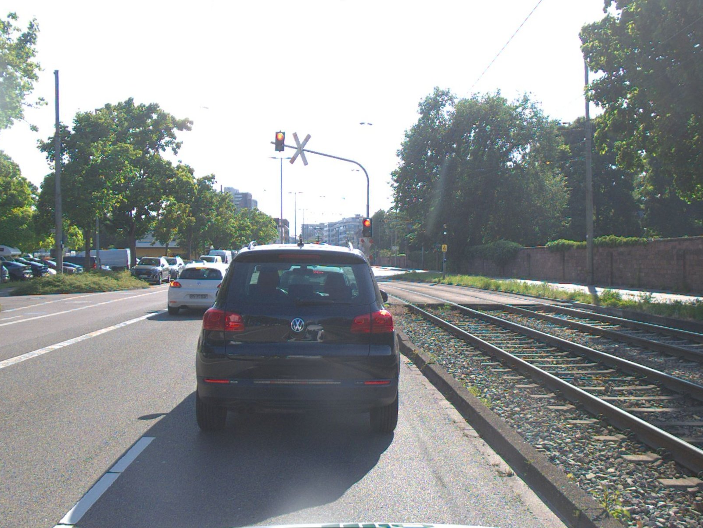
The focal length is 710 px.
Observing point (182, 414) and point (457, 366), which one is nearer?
point (182, 414)

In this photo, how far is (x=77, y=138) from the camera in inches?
1513

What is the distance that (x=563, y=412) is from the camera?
736 cm

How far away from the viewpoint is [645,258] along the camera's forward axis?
31.3 metres

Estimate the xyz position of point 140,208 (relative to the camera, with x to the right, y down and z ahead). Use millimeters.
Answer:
(-14299, -3612, 47922)

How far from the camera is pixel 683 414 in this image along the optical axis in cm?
746

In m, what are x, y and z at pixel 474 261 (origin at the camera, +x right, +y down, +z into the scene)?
(11.40, -0.25, 66.09)

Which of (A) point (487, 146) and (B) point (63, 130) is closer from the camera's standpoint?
(B) point (63, 130)

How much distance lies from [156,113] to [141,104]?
1.11 m

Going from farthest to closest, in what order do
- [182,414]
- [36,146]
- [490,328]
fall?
[36,146], [490,328], [182,414]

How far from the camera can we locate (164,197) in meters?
54.9

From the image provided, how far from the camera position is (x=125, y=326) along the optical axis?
51.2 ft

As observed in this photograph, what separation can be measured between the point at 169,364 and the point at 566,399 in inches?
219

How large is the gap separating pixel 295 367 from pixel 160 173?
4600 centimetres

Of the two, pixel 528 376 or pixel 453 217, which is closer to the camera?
pixel 528 376

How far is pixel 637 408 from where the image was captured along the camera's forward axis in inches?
300

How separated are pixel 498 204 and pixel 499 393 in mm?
59227

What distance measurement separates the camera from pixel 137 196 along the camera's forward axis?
4716 cm

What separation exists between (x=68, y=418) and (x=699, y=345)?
1145cm

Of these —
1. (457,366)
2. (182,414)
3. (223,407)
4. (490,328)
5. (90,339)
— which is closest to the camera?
(223,407)

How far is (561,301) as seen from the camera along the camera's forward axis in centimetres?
2417

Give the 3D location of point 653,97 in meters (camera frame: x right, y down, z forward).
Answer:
(8.79, -4.63, 20.81)

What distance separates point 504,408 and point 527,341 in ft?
22.3
